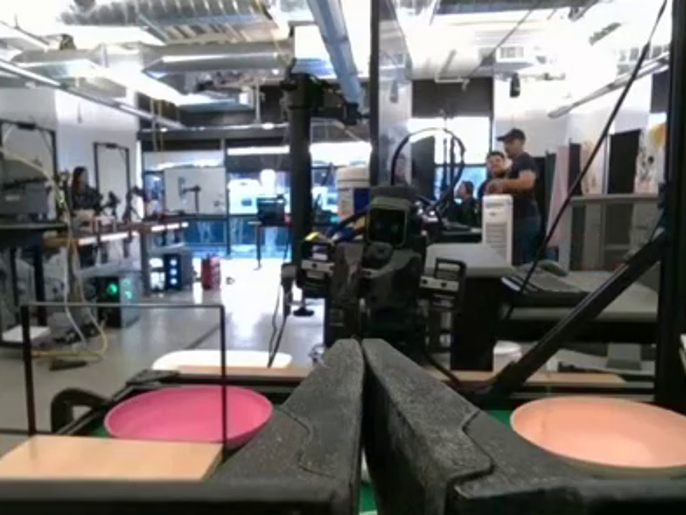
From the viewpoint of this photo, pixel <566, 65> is 5.05m away.
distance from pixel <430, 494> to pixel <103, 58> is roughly 5.59m
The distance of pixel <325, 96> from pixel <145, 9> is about 3.32m.
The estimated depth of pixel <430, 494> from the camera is 0.07m.
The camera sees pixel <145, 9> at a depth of 3.93m.
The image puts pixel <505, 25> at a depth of 4.82m.
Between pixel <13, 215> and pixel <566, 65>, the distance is 4.59m.
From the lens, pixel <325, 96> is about 1.24m away.
